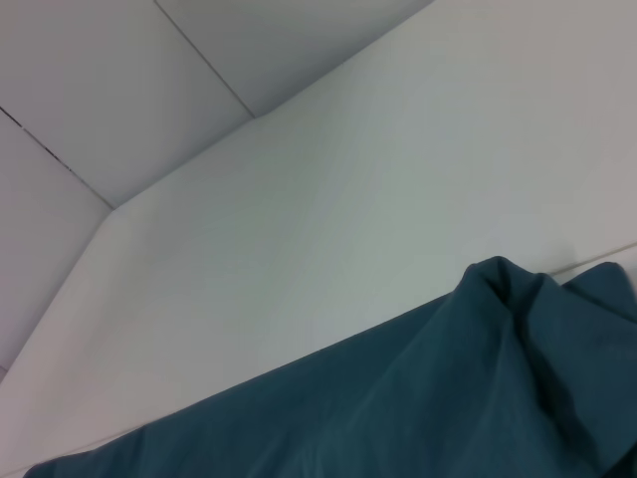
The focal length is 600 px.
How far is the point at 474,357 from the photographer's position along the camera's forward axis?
30.0cm

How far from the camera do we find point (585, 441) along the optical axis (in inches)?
9.93

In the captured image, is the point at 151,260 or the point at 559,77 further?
the point at 151,260

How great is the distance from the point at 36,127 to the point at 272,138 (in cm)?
51.4

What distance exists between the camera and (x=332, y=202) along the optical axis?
61.2 centimetres

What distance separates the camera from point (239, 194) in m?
0.814

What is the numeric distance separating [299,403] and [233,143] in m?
0.649

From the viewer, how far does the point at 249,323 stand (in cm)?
55.5

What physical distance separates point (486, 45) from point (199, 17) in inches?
18.78

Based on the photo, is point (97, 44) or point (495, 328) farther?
point (97, 44)

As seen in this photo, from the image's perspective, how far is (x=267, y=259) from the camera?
619 millimetres

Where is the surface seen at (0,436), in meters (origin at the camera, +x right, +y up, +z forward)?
(-0.411, -0.248, 0.771)

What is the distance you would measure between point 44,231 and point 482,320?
39.02 inches

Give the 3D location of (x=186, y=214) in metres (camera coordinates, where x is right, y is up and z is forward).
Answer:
(-0.206, 0.039, 0.900)

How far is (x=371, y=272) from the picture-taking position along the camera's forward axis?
481mm

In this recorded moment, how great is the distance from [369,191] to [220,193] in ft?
1.150

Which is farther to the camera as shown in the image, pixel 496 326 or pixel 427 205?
pixel 427 205

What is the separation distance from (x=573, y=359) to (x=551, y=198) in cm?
15.8

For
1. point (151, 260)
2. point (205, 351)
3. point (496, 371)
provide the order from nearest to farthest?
point (496, 371)
point (205, 351)
point (151, 260)

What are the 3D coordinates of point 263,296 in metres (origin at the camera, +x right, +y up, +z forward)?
(-0.058, -0.053, 0.572)

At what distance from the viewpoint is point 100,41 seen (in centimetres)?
97.6

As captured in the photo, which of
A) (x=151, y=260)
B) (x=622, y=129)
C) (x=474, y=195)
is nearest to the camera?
(x=622, y=129)

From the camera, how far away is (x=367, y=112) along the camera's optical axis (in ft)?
2.359
